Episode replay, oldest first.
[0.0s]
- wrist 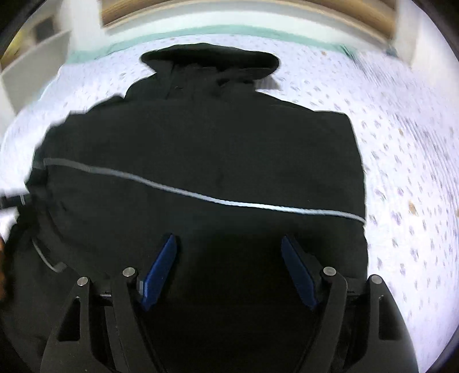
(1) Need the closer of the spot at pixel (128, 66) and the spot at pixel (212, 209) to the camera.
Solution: spot at pixel (212, 209)
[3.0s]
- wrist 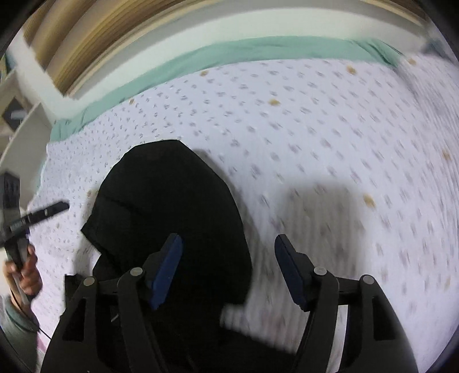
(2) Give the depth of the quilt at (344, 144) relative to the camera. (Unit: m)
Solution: 0.240
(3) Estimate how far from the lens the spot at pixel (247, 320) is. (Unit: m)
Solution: 0.186
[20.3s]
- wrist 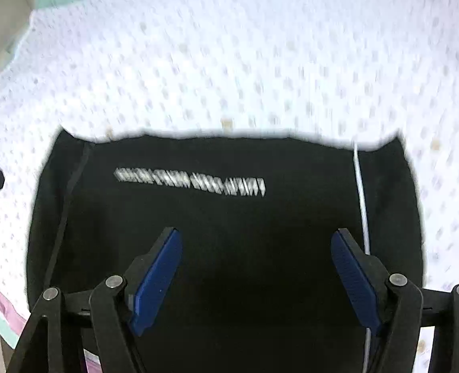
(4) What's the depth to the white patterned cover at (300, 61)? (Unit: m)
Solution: 0.390
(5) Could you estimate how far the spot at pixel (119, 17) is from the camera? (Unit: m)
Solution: 0.545
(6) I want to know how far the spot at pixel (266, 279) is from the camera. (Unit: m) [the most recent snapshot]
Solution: 0.224
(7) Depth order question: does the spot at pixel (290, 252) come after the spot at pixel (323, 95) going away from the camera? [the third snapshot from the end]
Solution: No
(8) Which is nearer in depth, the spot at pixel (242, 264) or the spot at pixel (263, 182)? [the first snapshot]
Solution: spot at pixel (242, 264)
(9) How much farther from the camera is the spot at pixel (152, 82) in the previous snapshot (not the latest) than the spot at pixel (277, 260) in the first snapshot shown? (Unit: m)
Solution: 0.340
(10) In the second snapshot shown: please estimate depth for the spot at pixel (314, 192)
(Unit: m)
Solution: 0.230
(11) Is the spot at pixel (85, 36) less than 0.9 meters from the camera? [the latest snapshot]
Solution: Yes
